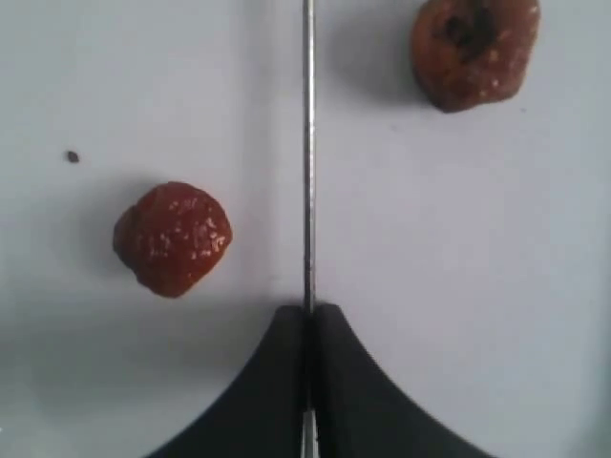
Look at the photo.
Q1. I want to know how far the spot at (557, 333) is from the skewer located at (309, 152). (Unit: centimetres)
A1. 7.5cm

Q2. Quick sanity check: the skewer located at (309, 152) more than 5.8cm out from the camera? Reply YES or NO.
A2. YES

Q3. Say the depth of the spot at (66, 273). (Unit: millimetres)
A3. 123mm

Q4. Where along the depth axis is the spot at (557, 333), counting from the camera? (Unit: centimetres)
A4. 11.6cm

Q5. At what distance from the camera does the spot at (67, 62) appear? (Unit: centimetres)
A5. 10.9cm

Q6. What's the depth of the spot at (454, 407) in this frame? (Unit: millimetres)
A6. 124mm

